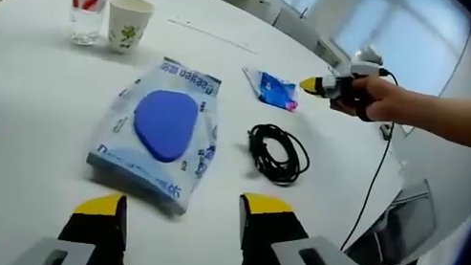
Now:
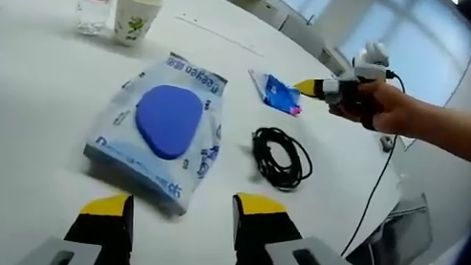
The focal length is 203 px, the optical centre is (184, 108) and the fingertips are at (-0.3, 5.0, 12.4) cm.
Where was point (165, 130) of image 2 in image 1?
[163, 134]
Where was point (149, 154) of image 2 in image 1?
[148, 158]
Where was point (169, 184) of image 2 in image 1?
[168, 185]
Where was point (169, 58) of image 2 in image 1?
[163, 63]
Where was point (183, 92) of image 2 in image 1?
[179, 95]
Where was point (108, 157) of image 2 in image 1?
[109, 163]
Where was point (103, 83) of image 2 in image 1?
[100, 92]
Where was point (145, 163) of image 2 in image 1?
[145, 166]
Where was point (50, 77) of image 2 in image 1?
[48, 89]
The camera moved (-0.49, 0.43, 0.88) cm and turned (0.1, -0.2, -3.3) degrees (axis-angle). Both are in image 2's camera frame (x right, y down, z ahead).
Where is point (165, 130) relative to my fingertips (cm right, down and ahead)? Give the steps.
In image 1: (163, 134)
Lens distortion: small
Corrected for the turn = (163, 134) rotated by (-0.1, 0.2, 3.3) degrees = (162, 133)
Parallax in x = 162 - 165 = -3 px, too small to triangulate
Estimated depth ~ 21.1 cm
Right of the camera = (x - centre x) * depth / focal length = (165 - 184) * 21.1 / 203 = -2.0 cm
Down from the camera = (y - centre y) * depth / focal length = (130 - 108) * 21.1 / 203 = 2.3 cm
From the fingertips = (right, down, depth) - fingertips = (-2.0, 2.3, 21.1) - (-0.3, 5.0, 12.4) = (-1.7, -2.7, 8.7) cm
Between the fingers? no
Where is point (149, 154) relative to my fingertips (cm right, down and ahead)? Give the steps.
In image 1: (148, 158)
Lens distortion: small
Corrected for the turn = (148, 158) rotated by (-0.1, 0.2, 3.3) degrees = (146, 156)
Parallax in x = 146 - 149 = -3 px, too small to triangulate
Estimated depth ~ 19.1 cm
Right of the camera ~ -3.4 cm
Down from the camera ~ 4.5 cm
From the fingertips = (right, down, depth) - fingertips = (-3.4, 4.5, 19.1) - (-0.3, 5.0, 12.4) = (-3.1, -0.5, 6.7) cm
Between the fingers? no
